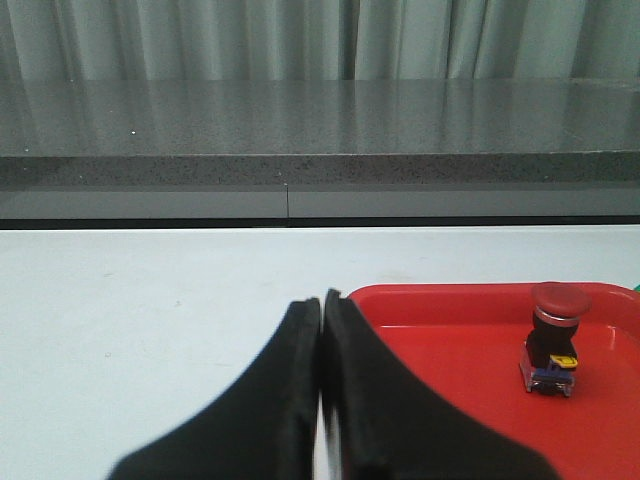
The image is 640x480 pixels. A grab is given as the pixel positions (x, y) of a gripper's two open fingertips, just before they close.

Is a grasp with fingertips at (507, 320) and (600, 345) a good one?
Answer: Yes

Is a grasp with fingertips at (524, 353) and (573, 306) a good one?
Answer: Yes

